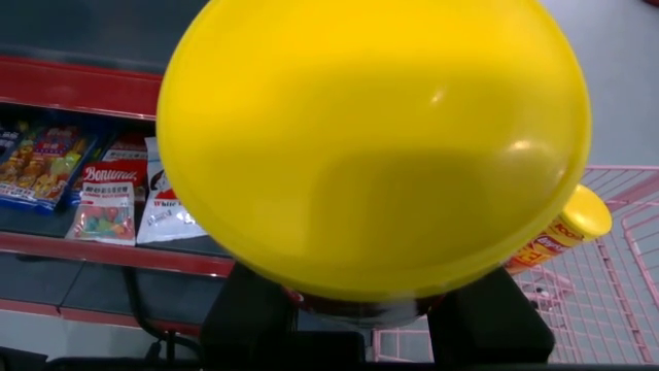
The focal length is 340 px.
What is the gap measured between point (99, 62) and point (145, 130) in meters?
0.556

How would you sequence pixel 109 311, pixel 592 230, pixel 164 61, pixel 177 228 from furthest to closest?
pixel 109 311, pixel 177 228, pixel 592 230, pixel 164 61

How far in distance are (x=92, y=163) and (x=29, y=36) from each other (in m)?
0.461

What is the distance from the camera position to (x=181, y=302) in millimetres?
970

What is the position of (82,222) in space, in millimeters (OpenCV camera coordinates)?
(-457, 63, 635)

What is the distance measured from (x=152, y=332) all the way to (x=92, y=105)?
852mm

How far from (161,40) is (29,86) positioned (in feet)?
0.377

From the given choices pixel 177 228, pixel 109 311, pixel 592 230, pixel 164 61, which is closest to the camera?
pixel 164 61

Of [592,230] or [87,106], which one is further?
[592,230]

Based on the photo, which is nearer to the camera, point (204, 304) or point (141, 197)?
point (141, 197)

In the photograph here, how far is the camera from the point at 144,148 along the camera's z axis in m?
0.742

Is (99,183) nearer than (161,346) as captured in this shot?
Yes

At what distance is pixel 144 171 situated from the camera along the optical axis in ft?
2.192

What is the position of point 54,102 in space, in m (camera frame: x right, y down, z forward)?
(-0.237, -0.075, 0.294)

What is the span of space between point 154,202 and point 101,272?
53.0cm

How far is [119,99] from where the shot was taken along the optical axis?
0.285 meters

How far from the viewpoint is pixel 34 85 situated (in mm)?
287

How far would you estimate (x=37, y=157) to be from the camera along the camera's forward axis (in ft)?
2.253

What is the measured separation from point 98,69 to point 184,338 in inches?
35.40

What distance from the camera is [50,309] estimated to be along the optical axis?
37.41 inches

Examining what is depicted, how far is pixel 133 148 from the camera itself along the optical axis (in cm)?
73.5

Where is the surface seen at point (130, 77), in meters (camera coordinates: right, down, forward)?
(-0.161, -0.090, 0.276)

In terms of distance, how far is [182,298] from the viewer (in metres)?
0.976
